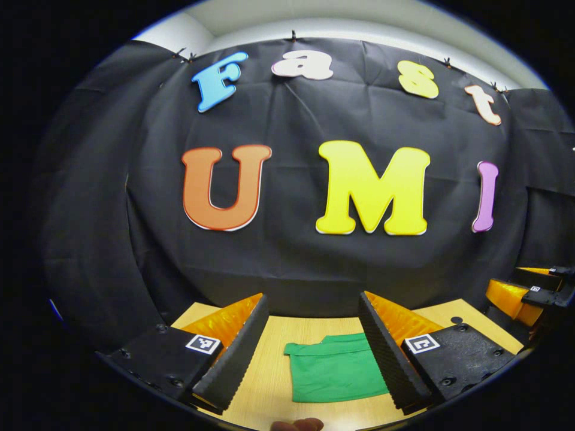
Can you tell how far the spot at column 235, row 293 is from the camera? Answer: 57.3 centimeters.
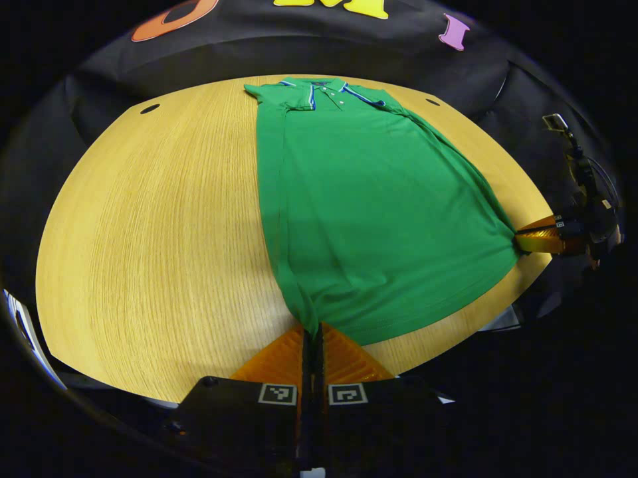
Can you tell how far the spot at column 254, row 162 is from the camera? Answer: 20.6 centimeters.
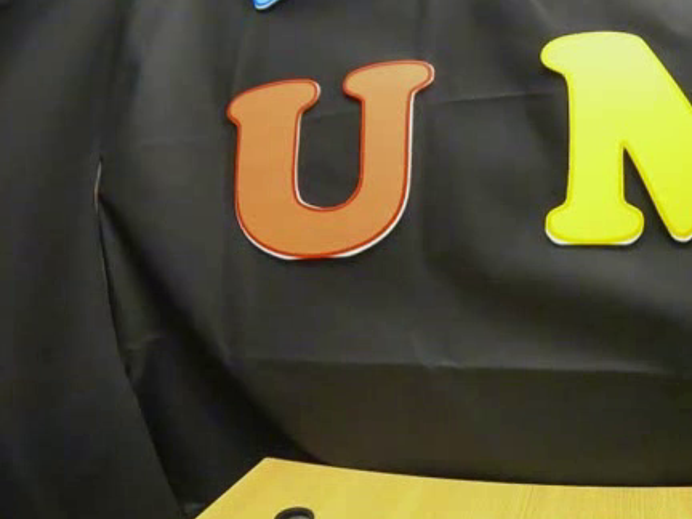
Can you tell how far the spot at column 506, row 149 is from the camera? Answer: 56.1 centimeters.
